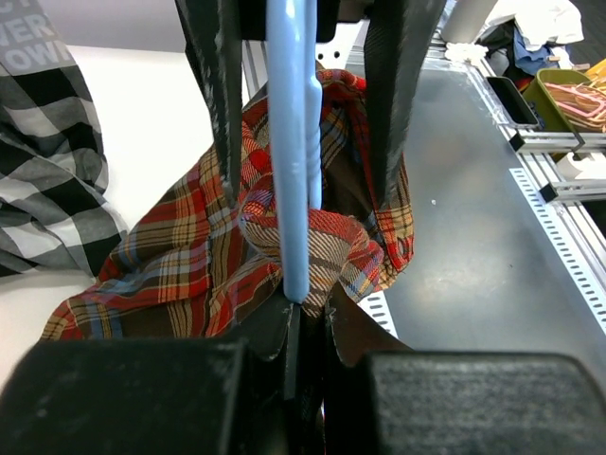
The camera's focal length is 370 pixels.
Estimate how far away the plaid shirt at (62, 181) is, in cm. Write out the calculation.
Physical size ≈ 22.5 cm
Edges: (62, 43), (62, 268)
Apparent size = 268 − 43 = 225 px
Distance = focal length × physical size / apparent size = 370 × 22.5 / 225 = 37.0 cm
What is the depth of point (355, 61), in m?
0.727
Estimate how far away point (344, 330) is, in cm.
8.4
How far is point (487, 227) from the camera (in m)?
0.594
